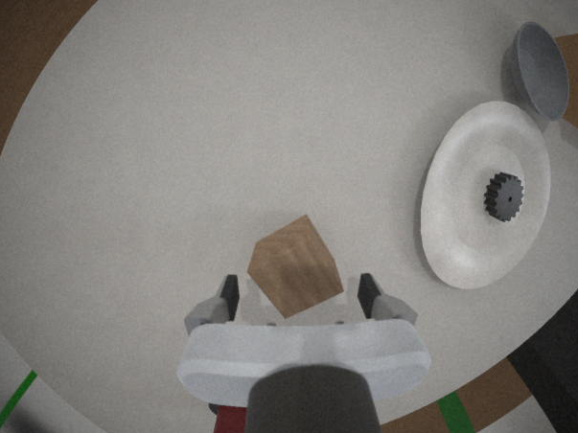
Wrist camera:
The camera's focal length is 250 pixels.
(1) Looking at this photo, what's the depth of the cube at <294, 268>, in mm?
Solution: Somewhere near 173 mm.
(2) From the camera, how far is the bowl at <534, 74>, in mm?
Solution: I'd estimate 152 mm.
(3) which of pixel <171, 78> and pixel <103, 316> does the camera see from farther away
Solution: Pixel <103, 316>, I'd say.
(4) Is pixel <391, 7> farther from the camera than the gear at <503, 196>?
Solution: No
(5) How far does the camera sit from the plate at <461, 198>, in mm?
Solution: The plate at <461, 198> sits about 203 mm away.
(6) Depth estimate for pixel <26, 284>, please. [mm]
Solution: It's about 263 mm away.
